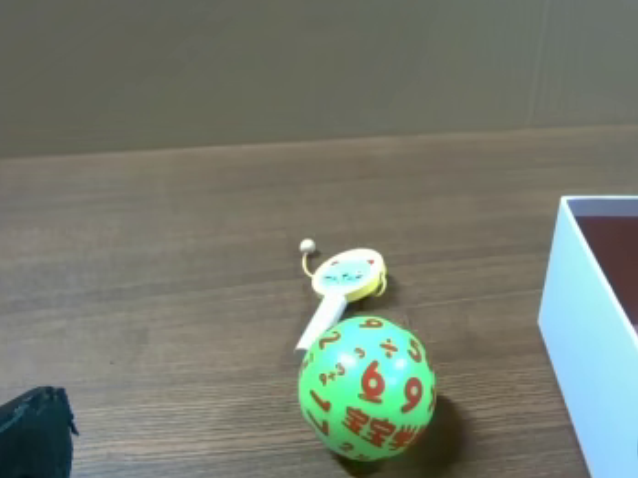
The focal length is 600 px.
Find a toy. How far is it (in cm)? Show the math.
Location: (365, 376)
Opposite edges: (326, 332), (410, 443)
Apparent span = sqrt((410 - 326)^2 + (443 - 332)^2) = 139 px
Real span ≈ 6.2 cm
Distance from the camera = focal length * real span / apparent span = 600 * 6.2 / 139 = 26.8 cm
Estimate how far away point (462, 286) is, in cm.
40.9
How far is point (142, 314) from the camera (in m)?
0.39
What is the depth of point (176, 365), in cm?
34.7
